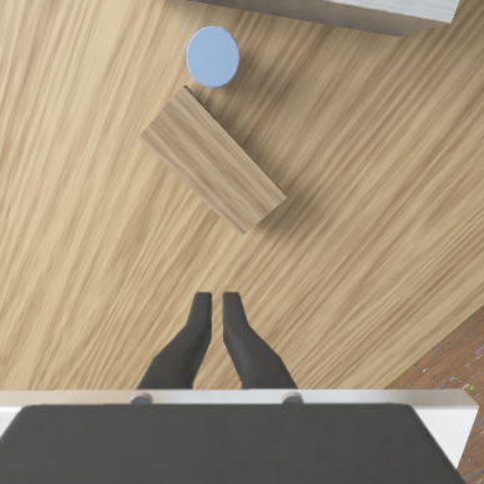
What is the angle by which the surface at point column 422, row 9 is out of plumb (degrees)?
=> Roughly 89 degrees.
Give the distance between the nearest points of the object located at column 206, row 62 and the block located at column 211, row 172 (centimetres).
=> Roughly 0.9 cm.
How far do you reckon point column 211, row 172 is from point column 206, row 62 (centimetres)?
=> Roughly 7.7 cm.
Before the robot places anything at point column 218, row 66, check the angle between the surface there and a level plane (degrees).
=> Roughly 0 degrees.
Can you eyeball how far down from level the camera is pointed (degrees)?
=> Roughly 63 degrees.
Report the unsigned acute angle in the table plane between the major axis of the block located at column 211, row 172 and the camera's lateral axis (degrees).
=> Roughly 47 degrees.
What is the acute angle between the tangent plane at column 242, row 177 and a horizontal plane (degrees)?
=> Roughly 0 degrees.
